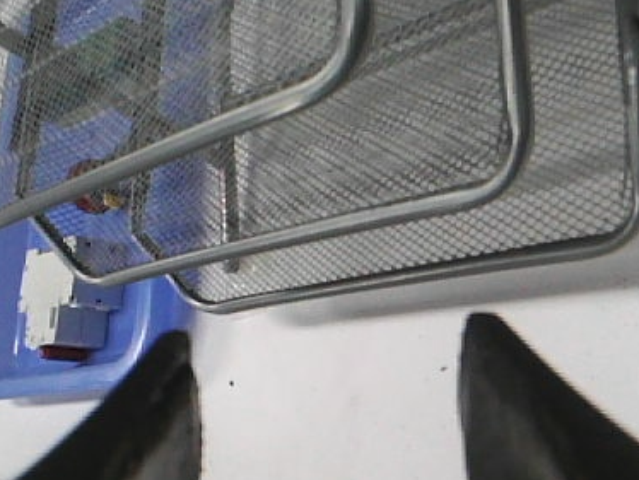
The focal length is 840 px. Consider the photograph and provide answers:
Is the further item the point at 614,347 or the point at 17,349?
the point at 17,349

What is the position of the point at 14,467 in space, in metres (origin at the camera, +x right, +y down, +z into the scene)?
(-0.219, 0.162, 0.628)

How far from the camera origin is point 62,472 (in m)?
0.080

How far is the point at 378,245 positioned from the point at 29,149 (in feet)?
0.471

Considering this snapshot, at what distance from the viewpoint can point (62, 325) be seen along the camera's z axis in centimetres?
53.8

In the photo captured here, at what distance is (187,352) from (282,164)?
0.333 meters

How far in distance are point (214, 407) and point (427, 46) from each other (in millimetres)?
220

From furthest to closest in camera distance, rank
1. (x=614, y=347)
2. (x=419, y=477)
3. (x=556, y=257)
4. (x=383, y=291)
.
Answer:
1. (x=383, y=291)
2. (x=419, y=477)
3. (x=614, y=347)
4. (x=556, y=257)

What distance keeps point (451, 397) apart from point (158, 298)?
0.668ft

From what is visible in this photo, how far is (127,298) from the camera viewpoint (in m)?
0.547

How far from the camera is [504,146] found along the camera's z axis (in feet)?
0.667

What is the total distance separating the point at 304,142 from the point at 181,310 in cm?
13.0

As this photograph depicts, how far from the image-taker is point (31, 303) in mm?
562

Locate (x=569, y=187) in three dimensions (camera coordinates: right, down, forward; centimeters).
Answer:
(8.0, -1.7, 26.8)

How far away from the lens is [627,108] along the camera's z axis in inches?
9.01

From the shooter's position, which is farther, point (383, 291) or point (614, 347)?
point (383, 291)

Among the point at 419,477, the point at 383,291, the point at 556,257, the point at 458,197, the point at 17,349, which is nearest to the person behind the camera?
the point at 458,197

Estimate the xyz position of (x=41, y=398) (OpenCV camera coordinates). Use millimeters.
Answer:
(-197, 112, 615)

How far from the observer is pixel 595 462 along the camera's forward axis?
0.259ft

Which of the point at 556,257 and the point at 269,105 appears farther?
the point at 556,257

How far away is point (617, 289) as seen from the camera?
0.966 feet

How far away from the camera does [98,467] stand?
8.1 cm

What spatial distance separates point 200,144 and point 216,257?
9.3cm
